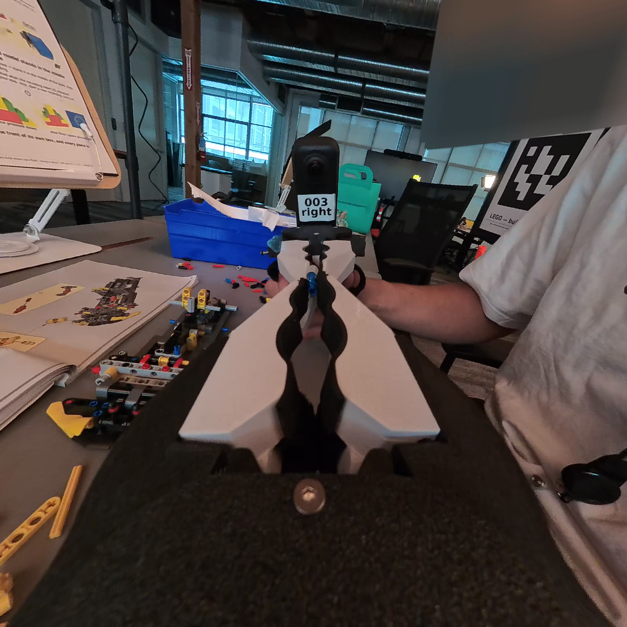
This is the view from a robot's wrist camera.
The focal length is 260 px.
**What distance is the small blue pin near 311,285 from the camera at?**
5.6 in

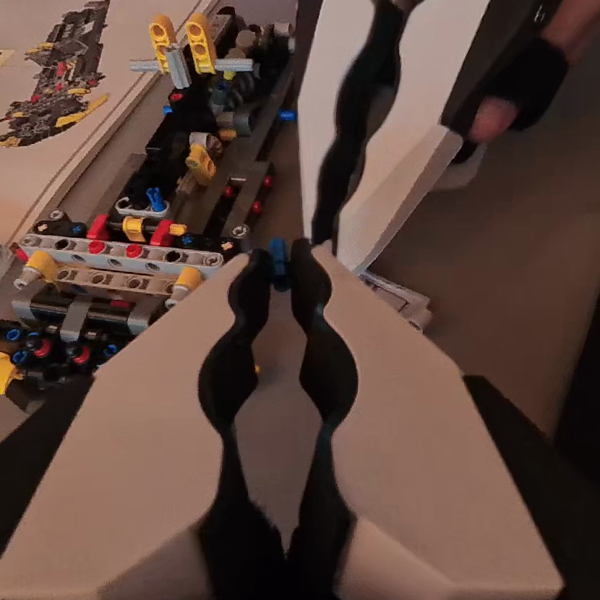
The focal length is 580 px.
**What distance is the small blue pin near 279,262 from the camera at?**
5.6 in

